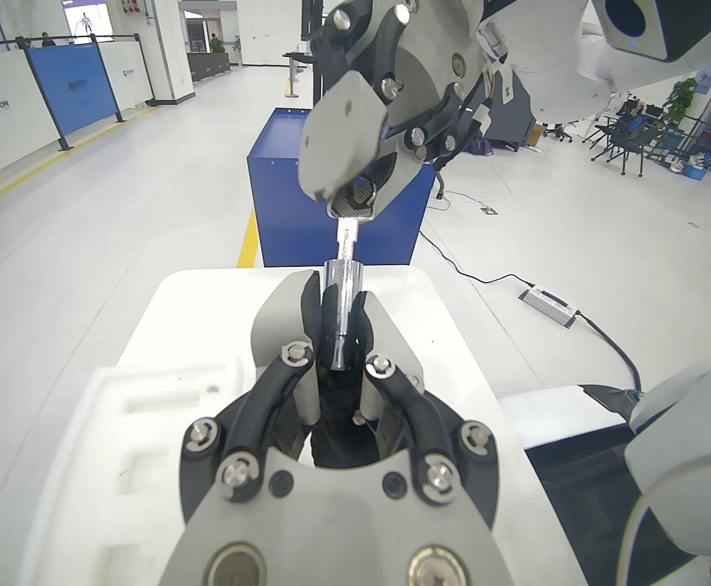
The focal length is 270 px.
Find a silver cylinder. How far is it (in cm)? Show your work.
Position in the image: (344, 273)
Edge pixels: (344, 259), (344, 370)
Size in the image = 370 - 259 = 111 px
Actual size ~ 4.8 cm
Depth = focal length * actual size / size in the image = 270 * 4.8 / 111 = 11.7 cm
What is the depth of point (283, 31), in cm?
537.2
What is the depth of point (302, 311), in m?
0.10
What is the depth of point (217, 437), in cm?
7.2
